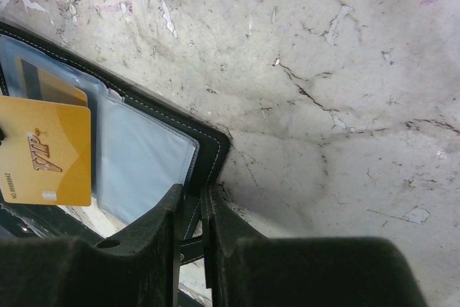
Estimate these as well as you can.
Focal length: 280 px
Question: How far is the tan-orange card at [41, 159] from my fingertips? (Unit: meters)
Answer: approximately 0.093 metres

